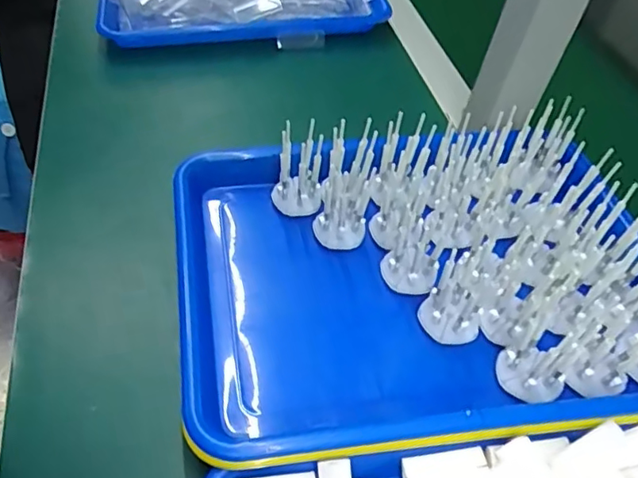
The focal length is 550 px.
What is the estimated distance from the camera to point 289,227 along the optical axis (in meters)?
0.433

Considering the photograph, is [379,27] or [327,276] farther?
[379,27]

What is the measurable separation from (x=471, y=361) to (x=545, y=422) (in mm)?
60

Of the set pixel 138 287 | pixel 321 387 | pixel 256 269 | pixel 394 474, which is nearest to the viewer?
pixel 394 474

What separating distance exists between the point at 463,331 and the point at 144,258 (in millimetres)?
703

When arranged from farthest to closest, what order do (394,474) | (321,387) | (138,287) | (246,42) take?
1. (138,287)
2. (246,42)
3. (321,387)
4. (394,474)

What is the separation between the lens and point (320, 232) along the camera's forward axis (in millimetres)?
417

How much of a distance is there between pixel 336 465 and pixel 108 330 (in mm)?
856

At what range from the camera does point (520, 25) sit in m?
0.443

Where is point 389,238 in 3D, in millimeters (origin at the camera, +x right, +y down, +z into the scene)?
(51, 0, 421)

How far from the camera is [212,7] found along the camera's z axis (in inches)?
24.68

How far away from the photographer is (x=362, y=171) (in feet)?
1.353

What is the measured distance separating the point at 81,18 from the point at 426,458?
0.679 metres

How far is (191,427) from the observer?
11.60 inches

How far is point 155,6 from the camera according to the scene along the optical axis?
593 millimetres

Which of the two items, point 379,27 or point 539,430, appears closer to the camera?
point 539,430

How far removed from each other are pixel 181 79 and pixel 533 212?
0.387 metres

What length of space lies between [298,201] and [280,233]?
2.9 centimetres

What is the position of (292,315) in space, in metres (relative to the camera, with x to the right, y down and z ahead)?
(-0.019, 0.054, 0.386)

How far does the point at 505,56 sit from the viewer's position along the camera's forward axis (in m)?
0.463

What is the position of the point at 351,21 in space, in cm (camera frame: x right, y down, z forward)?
(3.5, -24.5, 63.6)

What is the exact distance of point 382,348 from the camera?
0.373 meters

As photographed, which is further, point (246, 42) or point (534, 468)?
point (246, 42)
